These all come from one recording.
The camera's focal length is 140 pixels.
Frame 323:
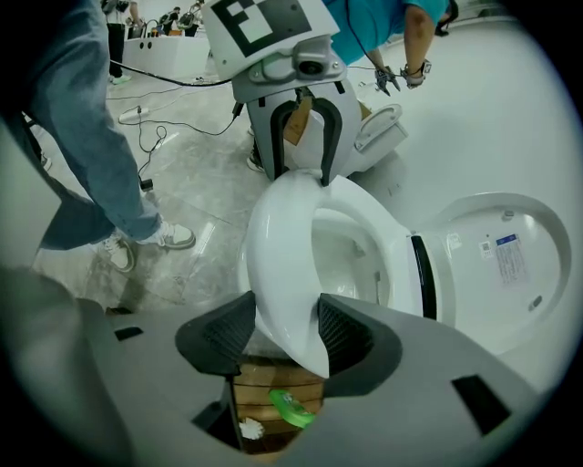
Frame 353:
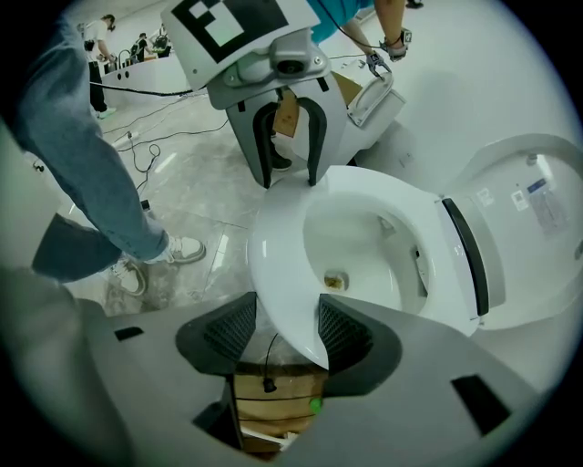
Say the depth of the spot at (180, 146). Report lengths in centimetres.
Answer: Somewhere near 72 centimeters.
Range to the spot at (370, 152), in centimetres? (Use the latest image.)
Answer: Roughly 94 centimeters from the viewpoint.
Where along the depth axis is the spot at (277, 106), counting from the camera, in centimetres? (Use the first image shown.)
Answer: Looks like 10 centimeters.
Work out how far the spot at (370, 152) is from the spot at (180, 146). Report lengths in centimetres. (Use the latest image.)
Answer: Somewhere around 141 centimeters.
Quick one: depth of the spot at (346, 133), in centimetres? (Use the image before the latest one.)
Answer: I'd say 11 centimeters.
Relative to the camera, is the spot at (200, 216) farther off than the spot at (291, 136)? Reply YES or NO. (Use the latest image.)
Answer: NO
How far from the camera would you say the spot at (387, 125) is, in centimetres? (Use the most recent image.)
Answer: It's 66 centimeters away.
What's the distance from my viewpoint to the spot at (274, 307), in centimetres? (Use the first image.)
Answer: 10 centimeters.
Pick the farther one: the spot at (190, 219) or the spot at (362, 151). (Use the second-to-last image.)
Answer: The spot at (362, 151) is more distant.
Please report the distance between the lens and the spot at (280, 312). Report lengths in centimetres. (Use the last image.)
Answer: Approximately 11 centimeters.
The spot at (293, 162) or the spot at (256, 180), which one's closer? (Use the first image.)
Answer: The spot at (256, 180) is closest.
